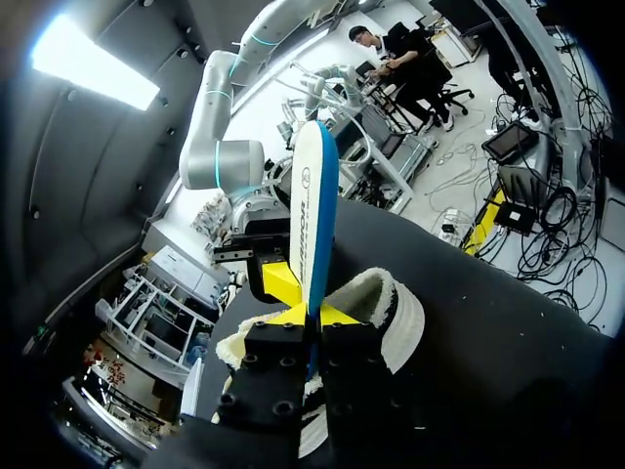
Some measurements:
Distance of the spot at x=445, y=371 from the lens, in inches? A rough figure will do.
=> Roughly 4 inches.
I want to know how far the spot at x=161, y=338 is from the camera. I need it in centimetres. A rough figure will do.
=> The depth is 203 centimetres.
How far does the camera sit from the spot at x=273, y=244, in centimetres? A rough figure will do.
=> I'd estimate 21 centimetres.
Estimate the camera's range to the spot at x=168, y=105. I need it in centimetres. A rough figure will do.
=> It's about 251 centimetres away.
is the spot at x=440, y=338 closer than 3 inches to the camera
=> no
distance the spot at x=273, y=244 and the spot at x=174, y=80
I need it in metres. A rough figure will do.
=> Best guess: 3.92 metres.
